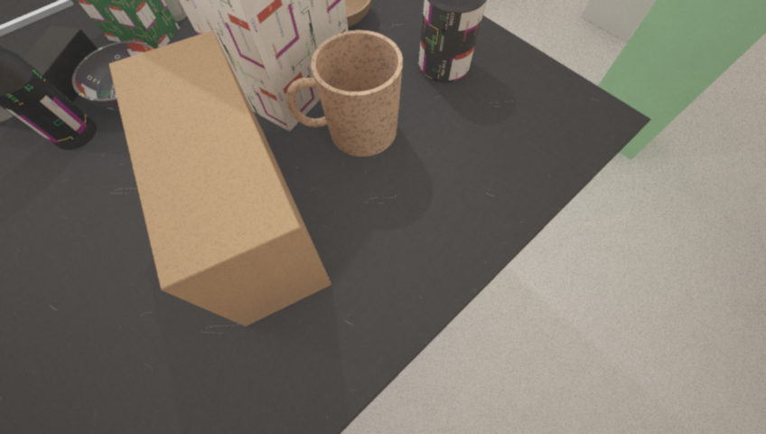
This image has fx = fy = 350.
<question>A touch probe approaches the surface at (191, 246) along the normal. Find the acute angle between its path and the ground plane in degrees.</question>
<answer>90</answer>
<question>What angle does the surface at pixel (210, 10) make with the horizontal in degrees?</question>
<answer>90</answer>
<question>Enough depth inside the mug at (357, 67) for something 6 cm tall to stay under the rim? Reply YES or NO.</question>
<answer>YES</answer>
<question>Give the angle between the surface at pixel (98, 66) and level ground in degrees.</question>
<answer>71</answer>
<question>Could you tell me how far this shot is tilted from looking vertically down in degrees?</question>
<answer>26</answer>
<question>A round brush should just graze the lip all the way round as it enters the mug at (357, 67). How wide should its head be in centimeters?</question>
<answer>9</answer>
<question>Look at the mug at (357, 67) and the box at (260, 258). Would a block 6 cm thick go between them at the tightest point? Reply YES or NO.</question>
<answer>NO</answer>
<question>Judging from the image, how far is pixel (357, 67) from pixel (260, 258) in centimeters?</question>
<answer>28</answer>
